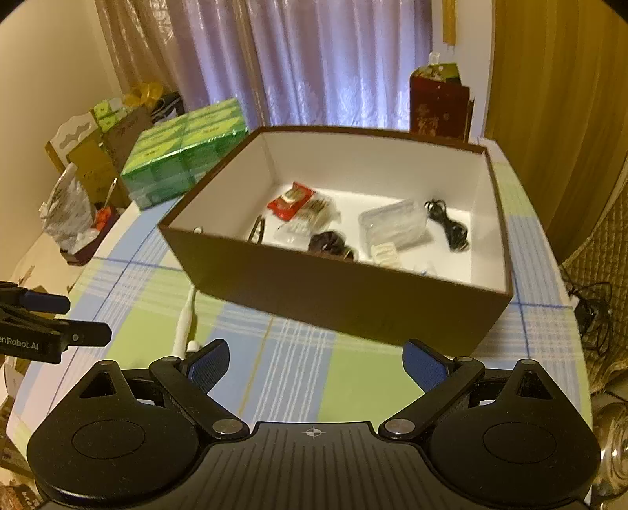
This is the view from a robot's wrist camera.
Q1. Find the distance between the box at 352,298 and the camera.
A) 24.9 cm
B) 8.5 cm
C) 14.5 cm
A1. A

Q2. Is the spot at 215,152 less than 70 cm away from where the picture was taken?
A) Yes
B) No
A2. A

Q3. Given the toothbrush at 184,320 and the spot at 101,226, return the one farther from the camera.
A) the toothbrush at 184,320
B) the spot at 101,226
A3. B

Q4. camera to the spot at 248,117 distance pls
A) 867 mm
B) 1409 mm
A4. B

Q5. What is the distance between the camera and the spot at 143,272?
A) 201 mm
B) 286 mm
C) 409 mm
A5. C

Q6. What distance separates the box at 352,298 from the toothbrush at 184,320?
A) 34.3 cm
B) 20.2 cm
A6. B

